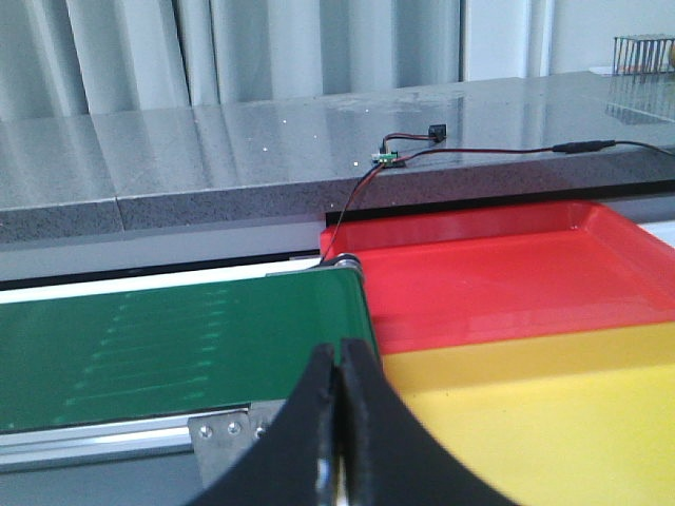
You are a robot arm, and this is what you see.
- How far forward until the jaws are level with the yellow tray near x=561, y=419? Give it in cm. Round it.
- Estimated 19 centimeters.
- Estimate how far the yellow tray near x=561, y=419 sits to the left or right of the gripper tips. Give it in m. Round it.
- Approximately 0.15 meters to the right.
